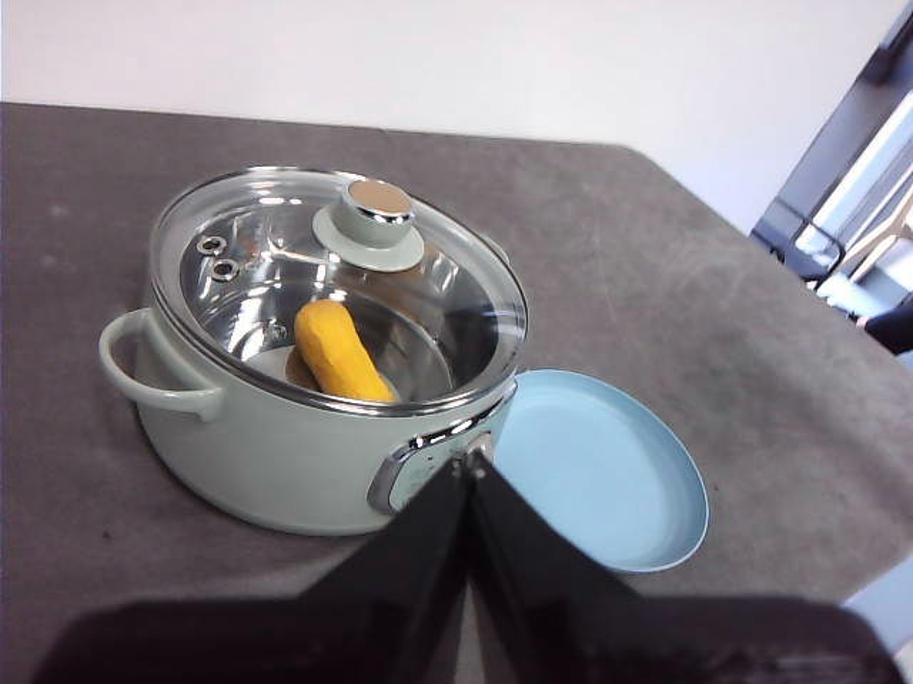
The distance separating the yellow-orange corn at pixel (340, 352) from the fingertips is 12.6 inches.
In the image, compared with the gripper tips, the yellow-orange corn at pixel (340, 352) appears higher.
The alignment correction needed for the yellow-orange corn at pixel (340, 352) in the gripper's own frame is 3.4 inches to the left and 3.5 inches down.
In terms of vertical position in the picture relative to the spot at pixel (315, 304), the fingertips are further down.
